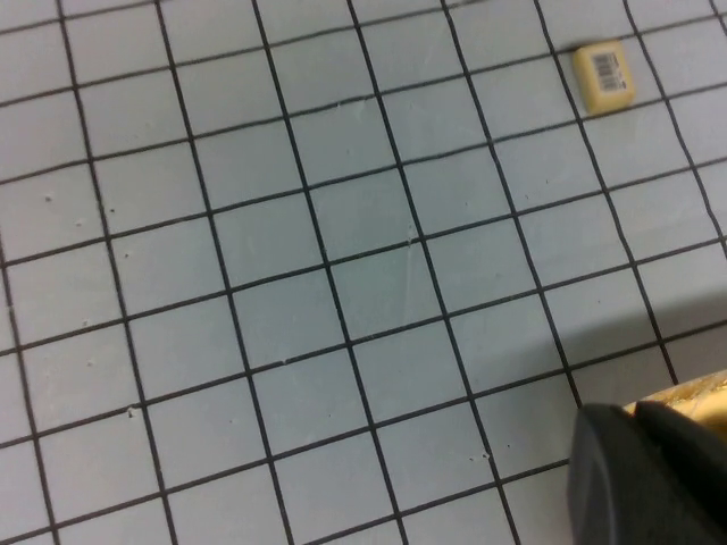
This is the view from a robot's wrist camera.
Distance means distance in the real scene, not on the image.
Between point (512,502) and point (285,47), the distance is 10.4 in.
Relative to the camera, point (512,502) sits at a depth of 13.2 in.
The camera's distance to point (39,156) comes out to 13.8 in.
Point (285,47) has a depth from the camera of 14.7 in.
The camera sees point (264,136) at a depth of 14.2 in.
